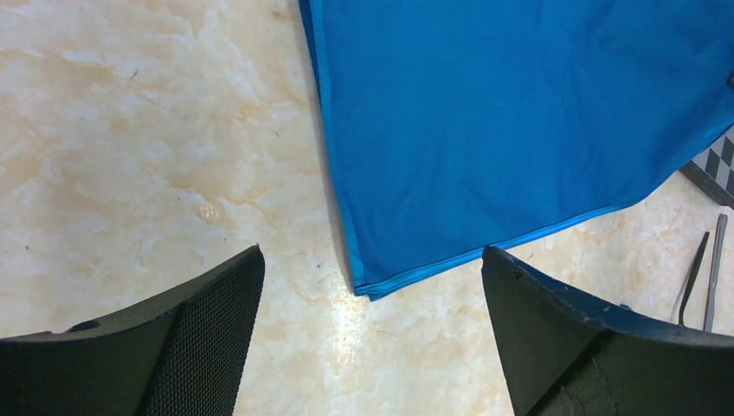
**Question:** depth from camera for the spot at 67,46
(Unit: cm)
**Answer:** ~20.6 centimeters

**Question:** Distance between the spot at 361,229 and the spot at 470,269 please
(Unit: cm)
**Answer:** ~11.9 centimeters

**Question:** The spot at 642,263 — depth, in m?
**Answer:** ~0.479 meters

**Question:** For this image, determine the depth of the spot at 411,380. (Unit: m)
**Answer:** ~0.316 meters

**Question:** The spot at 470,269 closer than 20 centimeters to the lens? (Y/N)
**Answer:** N

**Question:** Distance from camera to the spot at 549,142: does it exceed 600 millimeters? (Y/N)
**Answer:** N

